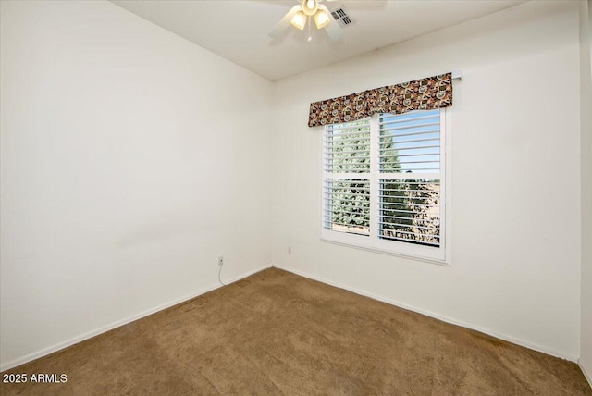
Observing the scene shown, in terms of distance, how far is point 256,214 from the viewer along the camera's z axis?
3.49m

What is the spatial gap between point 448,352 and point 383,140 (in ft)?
6.51

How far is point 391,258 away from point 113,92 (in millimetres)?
3028

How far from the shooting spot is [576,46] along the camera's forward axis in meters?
1.82

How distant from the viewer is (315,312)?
97.5 inches

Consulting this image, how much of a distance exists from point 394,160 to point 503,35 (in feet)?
4.23

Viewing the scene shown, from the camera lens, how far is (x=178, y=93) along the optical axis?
2.56m

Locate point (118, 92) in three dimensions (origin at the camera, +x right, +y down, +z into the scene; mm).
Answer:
(-1515, -898, 2146)

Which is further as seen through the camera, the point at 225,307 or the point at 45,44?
the point at 225,307

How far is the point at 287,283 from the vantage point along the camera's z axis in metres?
3.14

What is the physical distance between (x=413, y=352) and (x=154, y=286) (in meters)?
2.35

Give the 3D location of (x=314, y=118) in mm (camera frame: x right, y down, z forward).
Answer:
(236, -983, 3121)

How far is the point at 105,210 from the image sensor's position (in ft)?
6.88

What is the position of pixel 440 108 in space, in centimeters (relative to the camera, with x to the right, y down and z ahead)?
(135, -83, 233)

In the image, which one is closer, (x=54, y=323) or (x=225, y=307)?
(x=54, y=323)

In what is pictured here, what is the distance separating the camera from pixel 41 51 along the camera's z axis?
1776 millimetres

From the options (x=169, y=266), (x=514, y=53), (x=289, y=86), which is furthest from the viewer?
(x=289, y=86)

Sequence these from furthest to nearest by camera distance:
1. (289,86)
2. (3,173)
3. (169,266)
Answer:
(289,86) → (169,266) → (3,173)

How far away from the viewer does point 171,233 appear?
256 centimetres

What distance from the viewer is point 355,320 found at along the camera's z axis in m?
2.34

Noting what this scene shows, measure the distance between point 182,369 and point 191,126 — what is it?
2204 millimetres

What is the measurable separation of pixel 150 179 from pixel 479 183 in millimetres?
2974

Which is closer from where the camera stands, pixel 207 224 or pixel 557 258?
pixel 557 258
